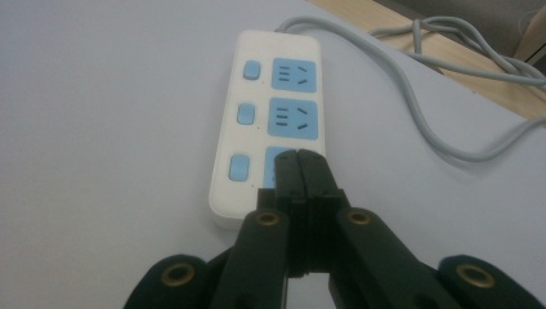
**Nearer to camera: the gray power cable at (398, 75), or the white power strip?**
white power strip

